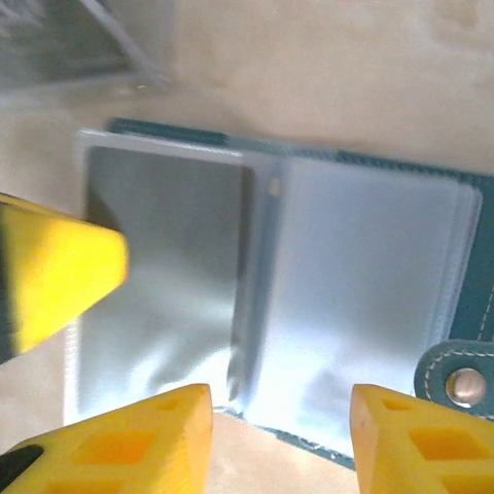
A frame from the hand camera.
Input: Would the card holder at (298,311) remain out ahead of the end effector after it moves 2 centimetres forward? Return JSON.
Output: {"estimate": true}
